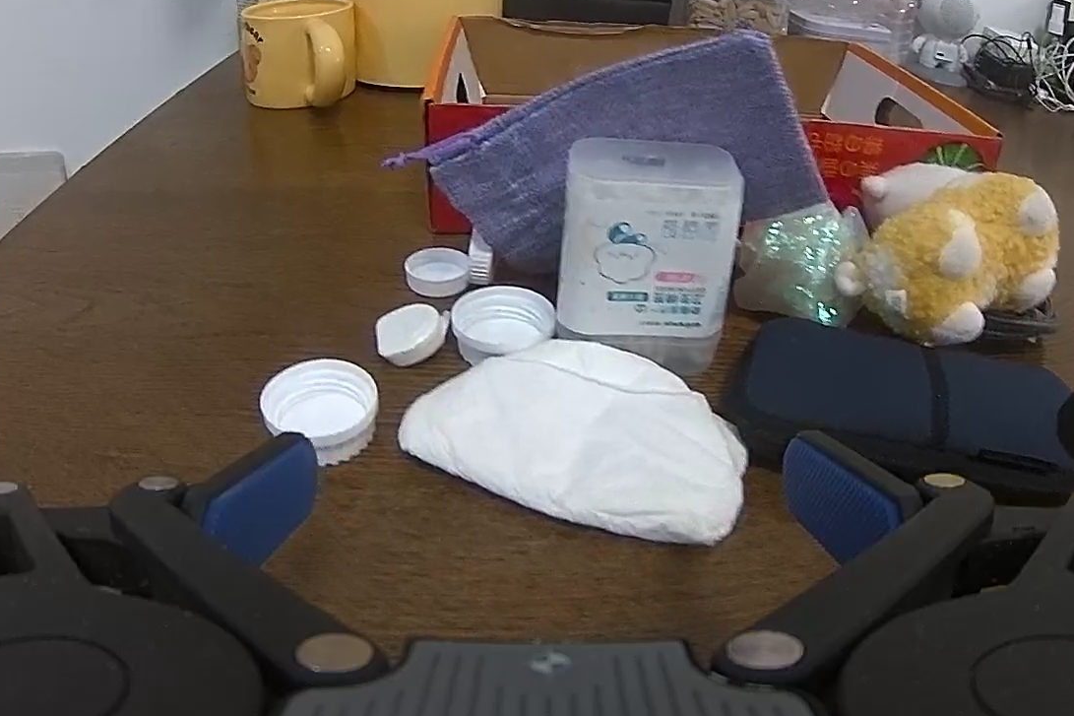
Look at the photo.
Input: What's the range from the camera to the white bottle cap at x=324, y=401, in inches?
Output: 9.5 in
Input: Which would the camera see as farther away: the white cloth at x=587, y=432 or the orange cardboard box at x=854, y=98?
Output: the orange cardboard box
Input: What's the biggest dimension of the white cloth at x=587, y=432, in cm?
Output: 10.9 cm
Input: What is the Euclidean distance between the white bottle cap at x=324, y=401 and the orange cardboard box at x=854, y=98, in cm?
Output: 47.9 cm
